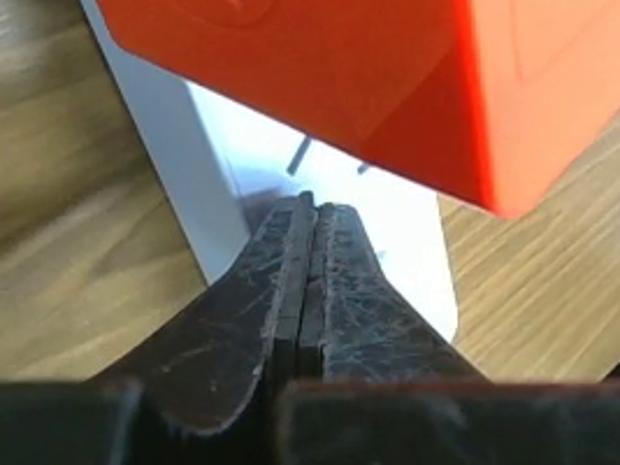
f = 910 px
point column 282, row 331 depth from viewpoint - 93 mm
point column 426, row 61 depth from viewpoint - 71 mm
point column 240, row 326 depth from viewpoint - 94 mm
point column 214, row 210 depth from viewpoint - 153 mm
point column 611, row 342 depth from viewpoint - 381 mm
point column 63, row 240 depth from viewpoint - 157 mm
